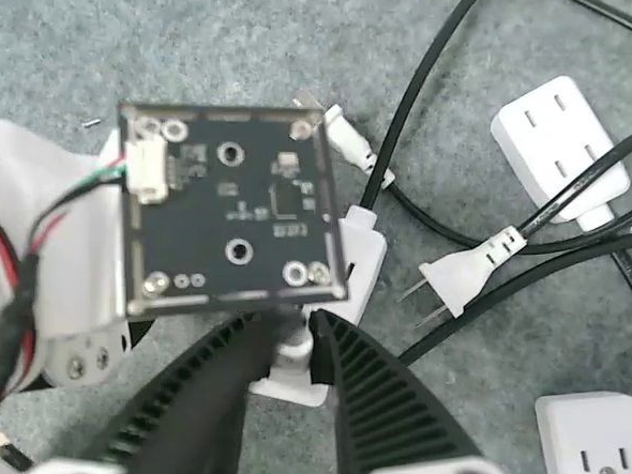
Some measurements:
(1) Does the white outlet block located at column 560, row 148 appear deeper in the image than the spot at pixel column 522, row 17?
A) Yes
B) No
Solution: B
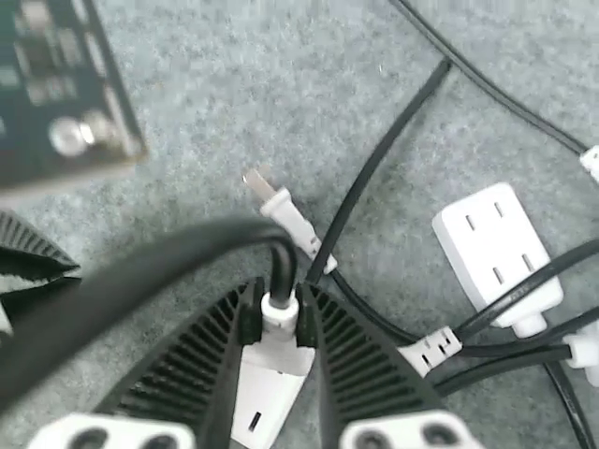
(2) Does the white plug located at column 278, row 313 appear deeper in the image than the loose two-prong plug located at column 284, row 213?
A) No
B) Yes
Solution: A
